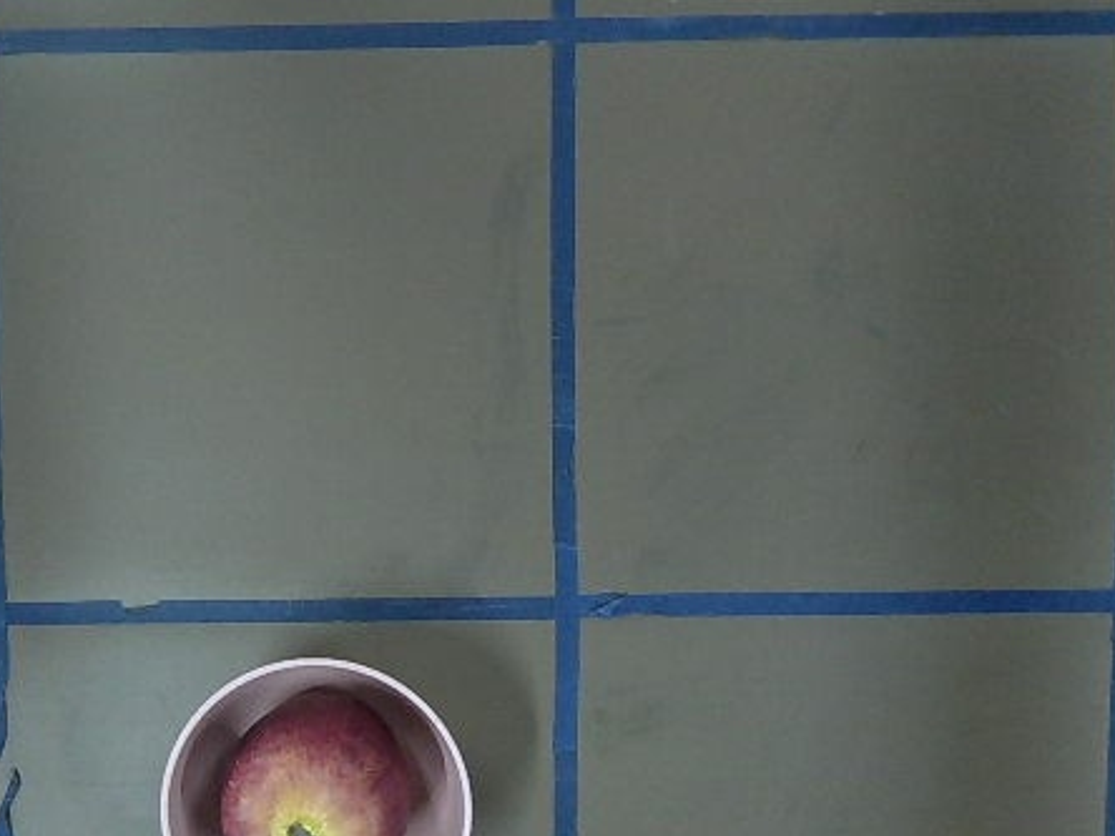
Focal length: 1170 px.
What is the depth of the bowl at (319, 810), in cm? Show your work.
Physical span ≈ 12.1 cm
Opposite edges: (161, 810), (470, 810)
Span in pixels = 470 − 161 = 309 px
Distance = focal length × physical span ÷ span in pixels = 1170 × 12.1 ÷ 309 = 45.8 cm
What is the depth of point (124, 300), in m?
0.487
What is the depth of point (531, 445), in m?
0.489
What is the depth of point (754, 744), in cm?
49.6
